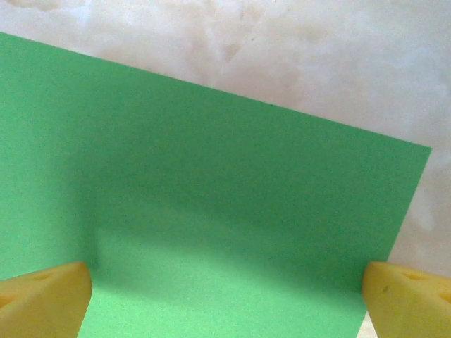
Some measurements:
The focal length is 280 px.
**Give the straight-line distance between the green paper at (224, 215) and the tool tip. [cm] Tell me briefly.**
Looks like 2.1 cm.

